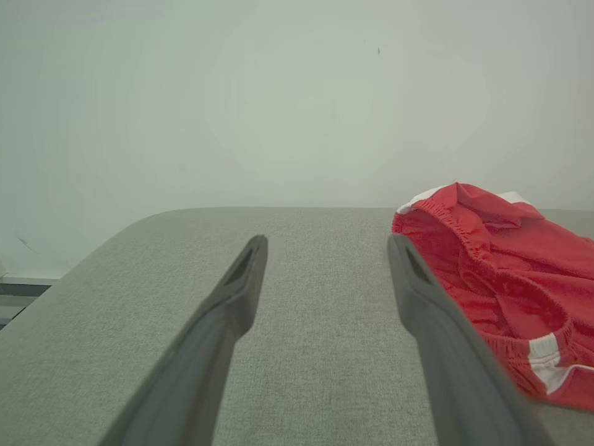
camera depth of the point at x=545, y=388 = 17.8 cm
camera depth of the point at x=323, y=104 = 60.3 cm
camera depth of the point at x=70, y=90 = 63.6 cm
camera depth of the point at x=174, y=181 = 69.5 cm
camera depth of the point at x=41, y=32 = 59.8 cm
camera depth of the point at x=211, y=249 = 38.9 cm
